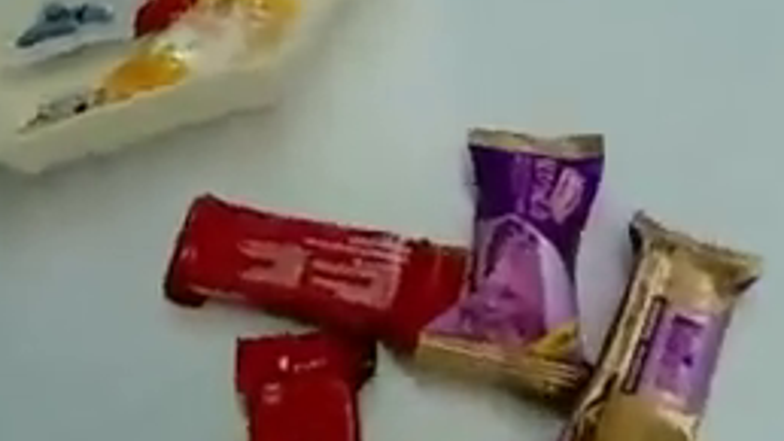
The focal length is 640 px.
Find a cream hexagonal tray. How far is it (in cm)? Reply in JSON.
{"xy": [80, 92], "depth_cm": 22.3}
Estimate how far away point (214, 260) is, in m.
0.17
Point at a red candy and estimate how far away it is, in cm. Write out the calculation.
Position in the image: (344, 278)
Endpoints: (305, 321), (326, 222)
Size in the image = sqrt((326 - 305)**2 + (321 - 222)**2) = 101 px
Actual size ~ 2.8 cm
Depth = focal length * actual size / size in the image = 640 * 2.8 / 101 = 17.7 cm
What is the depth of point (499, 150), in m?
0.19
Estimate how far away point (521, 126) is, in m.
0.21
